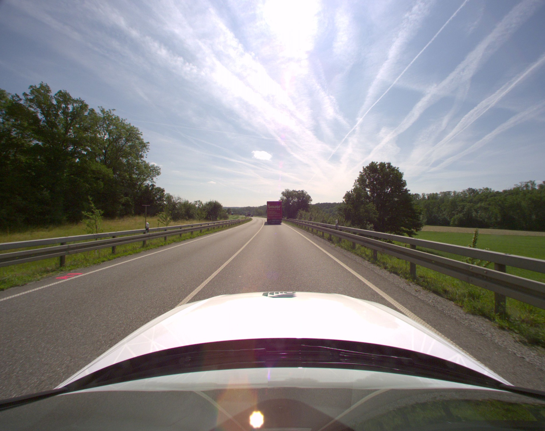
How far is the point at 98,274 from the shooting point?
537cm

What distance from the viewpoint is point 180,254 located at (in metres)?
8.02

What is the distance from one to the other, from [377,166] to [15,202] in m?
68.5

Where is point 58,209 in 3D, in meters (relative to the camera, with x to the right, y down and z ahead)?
(-31.60, -0.72, 29.64)

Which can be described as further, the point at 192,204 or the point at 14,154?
the point at 192,204

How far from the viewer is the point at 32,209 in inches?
1052

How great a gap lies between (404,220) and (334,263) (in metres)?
54.2

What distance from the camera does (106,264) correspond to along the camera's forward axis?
6.56 m

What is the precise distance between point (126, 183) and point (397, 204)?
2617 inches

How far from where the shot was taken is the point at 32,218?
27210 mm

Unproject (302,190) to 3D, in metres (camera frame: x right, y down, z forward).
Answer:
(7.42, -6.69, 59.01)

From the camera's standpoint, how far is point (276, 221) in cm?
3423

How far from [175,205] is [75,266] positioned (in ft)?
165

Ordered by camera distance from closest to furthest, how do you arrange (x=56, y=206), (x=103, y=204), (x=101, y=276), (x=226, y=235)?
(x=101, y=276)
(x=226, y=235)
(x=56, y=206)
(x=103, y=204)

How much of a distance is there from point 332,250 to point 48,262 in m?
9.90

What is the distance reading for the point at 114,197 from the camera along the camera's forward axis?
41677 millimetres

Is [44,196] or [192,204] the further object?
[192,204]

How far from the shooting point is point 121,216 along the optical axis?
4476cm

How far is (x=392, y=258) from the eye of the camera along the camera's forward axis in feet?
24.4

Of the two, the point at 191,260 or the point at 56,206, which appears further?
the point at 56,206

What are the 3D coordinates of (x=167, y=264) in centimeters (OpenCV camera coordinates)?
(-347, 156, 649)

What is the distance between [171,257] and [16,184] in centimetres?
3475

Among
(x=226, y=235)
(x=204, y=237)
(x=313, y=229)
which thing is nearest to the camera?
(x=204, y=237)
